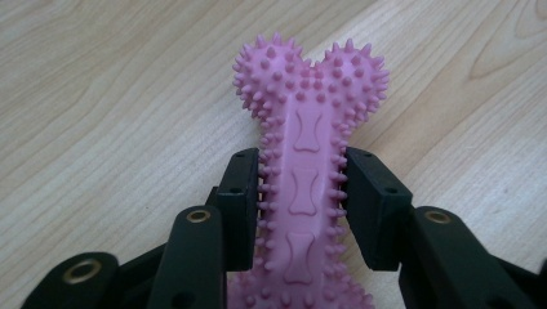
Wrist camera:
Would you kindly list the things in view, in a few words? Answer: Pink bone-shaped toy, black gripper jaws, wood-grain surface
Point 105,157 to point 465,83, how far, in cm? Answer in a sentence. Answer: I get 17.9 cm.
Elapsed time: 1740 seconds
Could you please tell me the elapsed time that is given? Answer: The elapsed time given is 1740 seconds.
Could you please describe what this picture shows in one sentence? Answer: A black gripper has its two jaws on either side of a pink, spiky, bone-shaped toy above a light wood-grain surface.
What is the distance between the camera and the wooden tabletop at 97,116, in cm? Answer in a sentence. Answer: I'd estimate 14.5 cm.
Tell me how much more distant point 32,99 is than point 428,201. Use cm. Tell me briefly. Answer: 2.9 cm.
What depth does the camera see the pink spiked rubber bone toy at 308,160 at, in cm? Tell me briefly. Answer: Maybe 8.6 cm.
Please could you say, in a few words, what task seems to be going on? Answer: Grasping an object
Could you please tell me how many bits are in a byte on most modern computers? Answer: Eight bits
